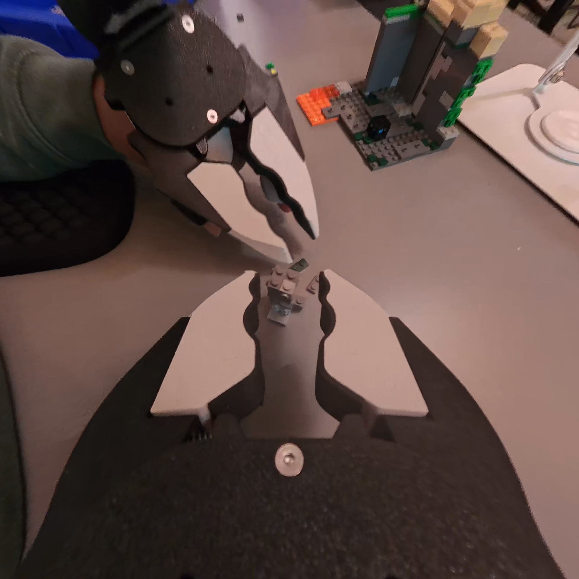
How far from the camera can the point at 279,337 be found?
0.191 m

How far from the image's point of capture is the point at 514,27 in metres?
0.352

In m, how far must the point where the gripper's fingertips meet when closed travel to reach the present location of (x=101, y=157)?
0.200

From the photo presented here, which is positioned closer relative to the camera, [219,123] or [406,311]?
[219,123]

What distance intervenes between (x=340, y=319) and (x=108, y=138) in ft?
0.708

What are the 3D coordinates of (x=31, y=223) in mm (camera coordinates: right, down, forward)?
(-211, -54, 199)

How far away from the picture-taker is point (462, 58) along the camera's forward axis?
0.696 feet

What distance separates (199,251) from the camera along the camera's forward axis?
21.5 cm

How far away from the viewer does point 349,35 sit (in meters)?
0.335

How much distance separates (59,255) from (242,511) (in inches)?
9.63

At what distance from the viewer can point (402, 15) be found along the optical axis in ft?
0.729

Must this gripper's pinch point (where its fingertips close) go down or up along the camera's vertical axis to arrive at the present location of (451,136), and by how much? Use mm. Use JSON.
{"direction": "up", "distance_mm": 149}

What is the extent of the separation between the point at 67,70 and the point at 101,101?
31 millimetres

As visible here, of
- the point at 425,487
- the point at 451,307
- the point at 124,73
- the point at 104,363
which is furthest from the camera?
the point at 451,307

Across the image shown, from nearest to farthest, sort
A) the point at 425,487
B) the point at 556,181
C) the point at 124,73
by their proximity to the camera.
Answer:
the point at 425,487 < the point at 124,73 < the point at 556,181

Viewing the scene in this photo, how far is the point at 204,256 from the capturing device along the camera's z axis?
21.4cm

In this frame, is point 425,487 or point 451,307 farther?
point 451,307

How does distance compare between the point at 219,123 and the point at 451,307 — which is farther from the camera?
the point at 451,307

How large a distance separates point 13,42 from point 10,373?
0.748 feet

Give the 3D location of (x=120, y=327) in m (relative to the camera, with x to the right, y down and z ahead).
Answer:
(-0.132, 0.029, 0.191)

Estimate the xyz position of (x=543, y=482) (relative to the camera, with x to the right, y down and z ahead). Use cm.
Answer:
(16.8, 12.8, 16.1)

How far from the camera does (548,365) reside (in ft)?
0.616

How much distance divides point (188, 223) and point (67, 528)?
21.6 cm

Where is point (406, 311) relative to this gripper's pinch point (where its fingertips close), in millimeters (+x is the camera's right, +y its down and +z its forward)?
(96, 27, 56)

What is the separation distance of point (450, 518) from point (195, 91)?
0.194 meters

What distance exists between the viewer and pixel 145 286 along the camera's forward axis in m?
0.203

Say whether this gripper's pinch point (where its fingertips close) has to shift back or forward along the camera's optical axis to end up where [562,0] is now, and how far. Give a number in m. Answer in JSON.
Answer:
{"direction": "forward", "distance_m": 0.988}
